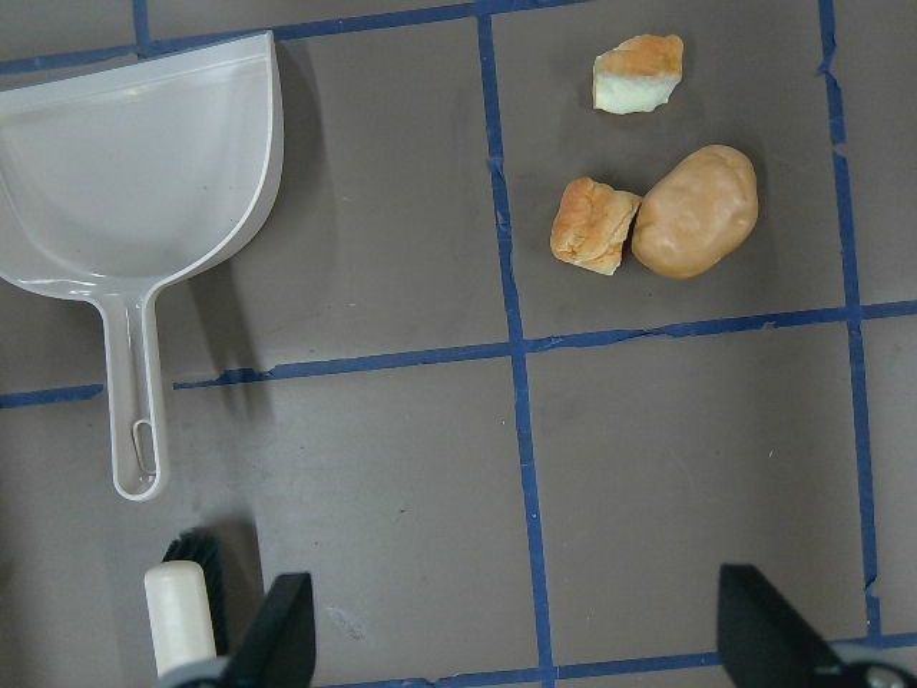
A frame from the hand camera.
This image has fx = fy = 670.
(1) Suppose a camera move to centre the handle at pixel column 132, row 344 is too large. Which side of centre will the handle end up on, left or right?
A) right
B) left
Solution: A
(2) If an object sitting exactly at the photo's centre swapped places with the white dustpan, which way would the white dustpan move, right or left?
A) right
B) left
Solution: A
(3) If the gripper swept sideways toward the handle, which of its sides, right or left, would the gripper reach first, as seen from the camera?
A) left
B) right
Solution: B
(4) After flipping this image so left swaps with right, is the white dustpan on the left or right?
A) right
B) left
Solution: A
